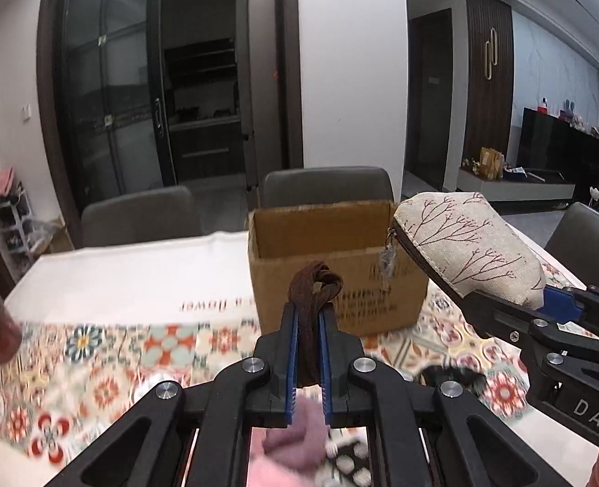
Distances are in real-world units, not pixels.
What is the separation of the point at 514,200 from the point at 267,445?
302.9 cm

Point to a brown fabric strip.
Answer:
(313, 295)

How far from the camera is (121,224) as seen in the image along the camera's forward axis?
0.662 metres

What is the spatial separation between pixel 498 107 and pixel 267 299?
3011 millimetres

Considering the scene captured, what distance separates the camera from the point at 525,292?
10.3 centimetres

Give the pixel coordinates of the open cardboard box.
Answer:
(334, 267)

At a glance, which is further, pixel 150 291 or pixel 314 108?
pixel 314 108

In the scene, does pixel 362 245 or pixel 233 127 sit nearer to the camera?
pixel 362 245

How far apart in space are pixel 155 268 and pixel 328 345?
576 mm

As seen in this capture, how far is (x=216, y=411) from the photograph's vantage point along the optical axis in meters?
0.062

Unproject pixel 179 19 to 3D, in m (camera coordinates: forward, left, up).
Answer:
(2.310, 1.450, 2.638)

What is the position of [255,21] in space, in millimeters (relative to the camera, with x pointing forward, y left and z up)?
(1189, 253, 1226)

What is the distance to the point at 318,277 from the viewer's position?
4.73 inches

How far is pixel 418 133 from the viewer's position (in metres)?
3.274

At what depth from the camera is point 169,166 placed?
1420 millimetres

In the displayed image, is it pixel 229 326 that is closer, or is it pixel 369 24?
pixel 229 326

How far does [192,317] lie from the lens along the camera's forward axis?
1.440 feet

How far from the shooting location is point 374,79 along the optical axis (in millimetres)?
1248

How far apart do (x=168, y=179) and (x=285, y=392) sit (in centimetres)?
162.3
